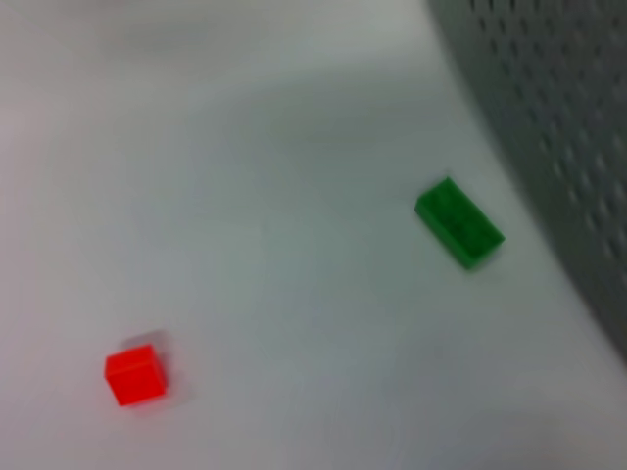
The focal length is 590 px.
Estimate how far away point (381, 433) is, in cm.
19.9
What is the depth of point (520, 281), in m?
0.22
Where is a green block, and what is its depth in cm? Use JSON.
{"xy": [458, 221], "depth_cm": 22.2}
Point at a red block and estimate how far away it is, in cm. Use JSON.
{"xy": [136, 375], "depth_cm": 19.8}
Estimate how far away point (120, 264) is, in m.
0.22
